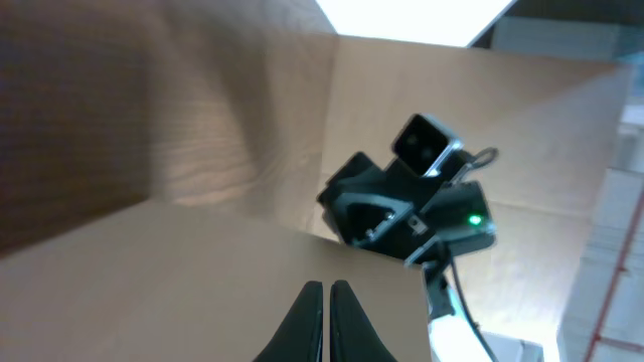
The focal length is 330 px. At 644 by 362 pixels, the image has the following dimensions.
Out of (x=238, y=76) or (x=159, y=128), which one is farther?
(x=238, y=76)

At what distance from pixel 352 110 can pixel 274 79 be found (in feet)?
1.454

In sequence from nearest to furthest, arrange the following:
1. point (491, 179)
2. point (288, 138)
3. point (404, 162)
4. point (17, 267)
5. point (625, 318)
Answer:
point (17, 267)
point (404, 162)
point (288, 138)
point (491, 179)
point (625, 318)

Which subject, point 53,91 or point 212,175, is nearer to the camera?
point 53,91

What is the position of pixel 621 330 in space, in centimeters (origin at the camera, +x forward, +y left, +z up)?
(195.3, -178.5, -89.9)

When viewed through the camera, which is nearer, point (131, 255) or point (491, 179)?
point (131, 255)

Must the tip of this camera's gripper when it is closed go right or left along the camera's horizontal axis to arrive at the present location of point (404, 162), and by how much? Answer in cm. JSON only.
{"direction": "right", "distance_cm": 6.8}

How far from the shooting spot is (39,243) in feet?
0.642

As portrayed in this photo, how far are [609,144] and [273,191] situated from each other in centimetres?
81.0

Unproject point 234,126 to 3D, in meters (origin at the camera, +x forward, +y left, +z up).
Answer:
(0.415, 0.114, 0.070)

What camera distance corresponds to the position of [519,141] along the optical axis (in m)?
0.826

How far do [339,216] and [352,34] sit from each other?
79.6cm

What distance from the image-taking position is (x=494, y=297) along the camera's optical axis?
886 millimetres

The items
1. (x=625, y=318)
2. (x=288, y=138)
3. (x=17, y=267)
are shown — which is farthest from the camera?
(x=625, y=318)

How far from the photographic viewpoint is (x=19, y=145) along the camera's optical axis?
176mm

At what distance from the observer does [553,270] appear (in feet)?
2.776

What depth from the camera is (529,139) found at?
820mm

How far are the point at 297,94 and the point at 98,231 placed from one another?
48.6 centimetres

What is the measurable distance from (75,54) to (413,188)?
25.1cm

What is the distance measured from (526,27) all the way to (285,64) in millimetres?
840

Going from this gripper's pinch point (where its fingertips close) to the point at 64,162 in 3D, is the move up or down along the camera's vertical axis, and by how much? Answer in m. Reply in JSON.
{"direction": "up", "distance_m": 0.046}

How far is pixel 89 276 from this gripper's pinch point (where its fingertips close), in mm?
148

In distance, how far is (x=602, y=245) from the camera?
191.2 centimetres

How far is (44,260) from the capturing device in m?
0.181

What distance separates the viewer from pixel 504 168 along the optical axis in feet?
2.762

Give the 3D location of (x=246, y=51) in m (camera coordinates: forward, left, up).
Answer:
(0.409, 0.099, 0.163)

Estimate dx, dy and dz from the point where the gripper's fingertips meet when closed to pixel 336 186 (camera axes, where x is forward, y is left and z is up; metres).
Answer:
(0.126, -0.009, 0.030)
